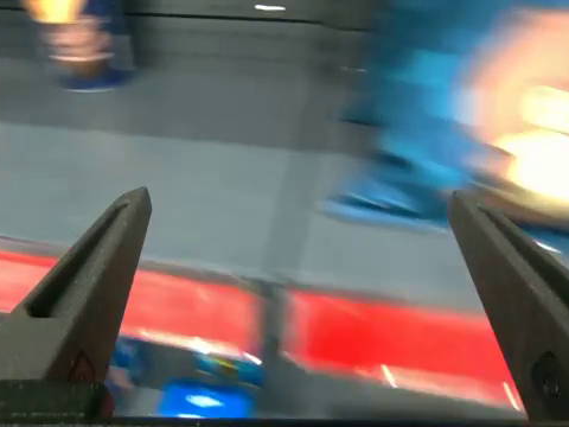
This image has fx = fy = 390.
How far is pixel x=426, y=57 from me, looking through this camera? Report lengths in mm. -> 255 mm
Next: the red strip seen at x=395, y=338 or pixel x=263, y=157, which is closer to the camera? -> The red strip seen at x=395, y=338
Of pixel x=504, y=272 and pixel x=168, y=199, which has the smaller depth? -> Pixel x=504, y=272
At what distance from the camera does pixel x=409, y=68 appear? Report lengths in mm. -> 264 mm
Who's closer to the camera, pixel x=496, y=314 or pixel x=171, y=57? -> Pixel x=496, y=314
How distant is pixel x=504, y=272 from the red strip seen at x=395, y=338? Report lengths in mm. -> 148 mm
How much distance lies between pixel x=409, y=68 and pixel x=263, y=157, point to point? Report lengths in mm. -> 131 mm
